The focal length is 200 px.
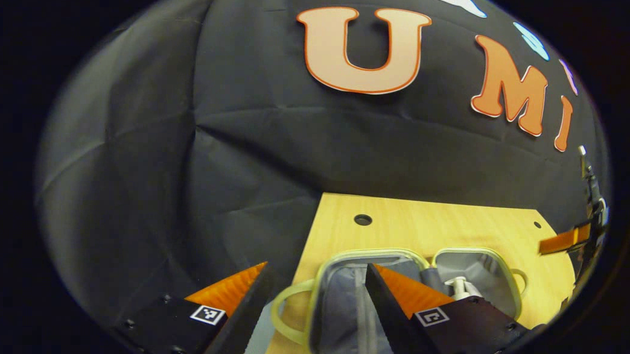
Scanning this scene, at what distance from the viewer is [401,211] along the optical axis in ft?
2.053

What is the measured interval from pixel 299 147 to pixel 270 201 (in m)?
0.280

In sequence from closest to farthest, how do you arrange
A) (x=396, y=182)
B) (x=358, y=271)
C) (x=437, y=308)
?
(x=437, y=308)
(x=358, y=271)
(x=396, y=182)

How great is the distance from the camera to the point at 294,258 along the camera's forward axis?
839 millimetres

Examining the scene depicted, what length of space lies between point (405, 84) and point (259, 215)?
73.2 cm

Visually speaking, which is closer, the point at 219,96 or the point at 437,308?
the point at 437,308

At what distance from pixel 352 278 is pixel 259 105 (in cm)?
58.7

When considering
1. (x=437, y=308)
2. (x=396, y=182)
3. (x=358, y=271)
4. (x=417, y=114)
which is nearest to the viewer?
(x=437, y=308)

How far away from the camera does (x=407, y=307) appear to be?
72 mm

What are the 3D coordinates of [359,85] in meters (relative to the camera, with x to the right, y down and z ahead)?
(0.120, -0.288, 0.466)

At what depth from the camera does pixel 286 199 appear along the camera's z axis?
756 millimetres

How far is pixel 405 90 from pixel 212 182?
722 mm

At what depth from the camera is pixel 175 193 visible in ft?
1.715

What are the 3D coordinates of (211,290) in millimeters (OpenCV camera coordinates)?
(-65, 78, 87)

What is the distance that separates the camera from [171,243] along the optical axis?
0.499 m

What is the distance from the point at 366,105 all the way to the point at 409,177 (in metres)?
0.321

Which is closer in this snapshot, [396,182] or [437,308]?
[437,308]

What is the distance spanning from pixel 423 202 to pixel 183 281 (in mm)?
1031

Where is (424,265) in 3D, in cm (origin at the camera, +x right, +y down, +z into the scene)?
(23.6, 21.1, 32.6)

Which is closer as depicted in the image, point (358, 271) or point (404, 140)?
point (358, 271)

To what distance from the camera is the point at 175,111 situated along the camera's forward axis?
45.2 cm

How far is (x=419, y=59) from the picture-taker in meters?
0.365

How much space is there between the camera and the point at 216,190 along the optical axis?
0.654 metres
